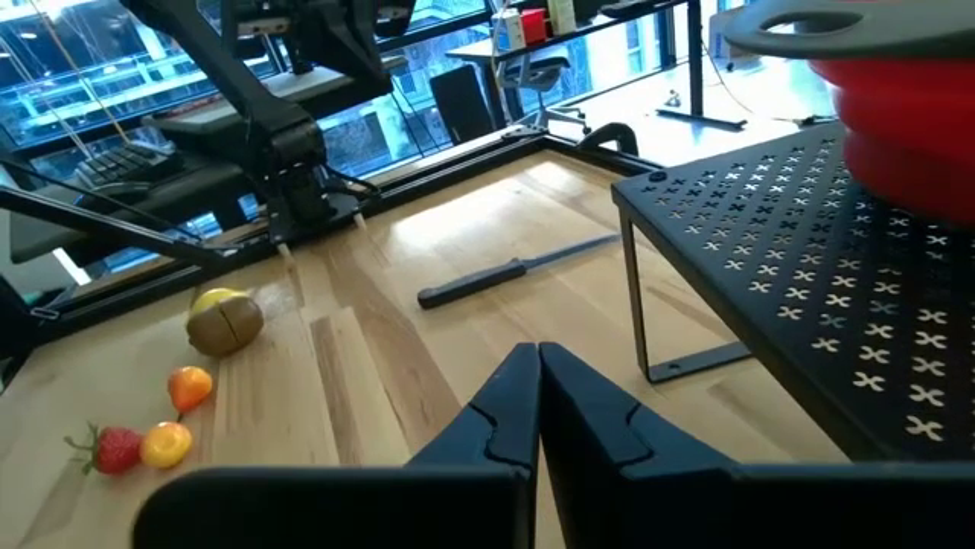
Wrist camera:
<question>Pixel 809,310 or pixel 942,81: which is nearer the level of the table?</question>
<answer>pixel 809,310</answer>
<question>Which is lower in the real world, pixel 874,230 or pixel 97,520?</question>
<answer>pixel 97,520</answer>
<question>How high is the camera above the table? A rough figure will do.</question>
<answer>about 25 cm</answer>
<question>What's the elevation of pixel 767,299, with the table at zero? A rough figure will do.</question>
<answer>about 14 cm</answer>
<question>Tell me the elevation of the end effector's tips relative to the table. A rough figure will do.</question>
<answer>about 18 cm</answer>
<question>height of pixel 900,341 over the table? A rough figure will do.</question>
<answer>about 14 cm</answer>
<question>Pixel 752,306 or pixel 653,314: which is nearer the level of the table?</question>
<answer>pixel 653,314</answer>
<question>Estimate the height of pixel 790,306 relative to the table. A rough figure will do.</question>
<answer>about 14 cm</answer>
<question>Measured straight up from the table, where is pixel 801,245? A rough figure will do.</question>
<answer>about 14 cm</answer>
